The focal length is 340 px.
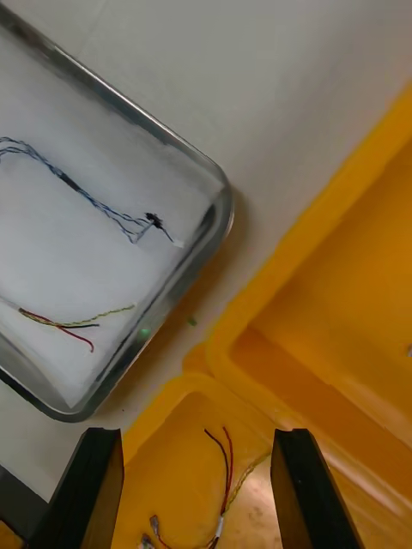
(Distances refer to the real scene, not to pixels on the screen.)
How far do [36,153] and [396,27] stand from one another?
0.269 meters

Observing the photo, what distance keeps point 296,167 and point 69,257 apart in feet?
0.637

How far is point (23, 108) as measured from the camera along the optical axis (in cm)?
26.5

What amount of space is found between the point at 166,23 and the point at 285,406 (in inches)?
10.69

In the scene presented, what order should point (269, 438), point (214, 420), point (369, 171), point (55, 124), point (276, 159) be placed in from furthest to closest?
1. point (214, 420)
2. point (55, 124)
3. point (276, 159)
4. point (269, 438)
5. point (369, 171)

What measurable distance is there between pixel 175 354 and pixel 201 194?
0.138 metres

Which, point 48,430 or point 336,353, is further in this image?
point 48,430

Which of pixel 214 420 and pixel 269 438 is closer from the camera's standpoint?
pixel 269 438

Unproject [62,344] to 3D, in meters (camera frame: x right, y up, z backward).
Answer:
(-0.124, -0.064, -0.307)

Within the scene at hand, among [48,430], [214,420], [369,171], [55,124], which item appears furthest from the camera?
[48,430]

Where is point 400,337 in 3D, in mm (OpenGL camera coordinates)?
(150, -47, -249)

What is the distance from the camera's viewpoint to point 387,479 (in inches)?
8.38

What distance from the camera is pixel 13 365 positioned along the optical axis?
0.995ft

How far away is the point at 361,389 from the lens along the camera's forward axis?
26.4 cm

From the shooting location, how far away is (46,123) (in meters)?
0.264

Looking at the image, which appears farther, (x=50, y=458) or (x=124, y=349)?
(x=50, y=458)

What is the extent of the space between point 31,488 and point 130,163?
1.203ft

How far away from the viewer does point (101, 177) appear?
0.266 metres

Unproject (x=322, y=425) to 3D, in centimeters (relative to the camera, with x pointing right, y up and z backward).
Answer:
(8.0, -9.8, -21.8)

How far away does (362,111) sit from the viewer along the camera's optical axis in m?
0.224

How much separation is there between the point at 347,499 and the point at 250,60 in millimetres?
301

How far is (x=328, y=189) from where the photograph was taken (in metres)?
0.179

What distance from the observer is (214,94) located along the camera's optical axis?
0.240 meters
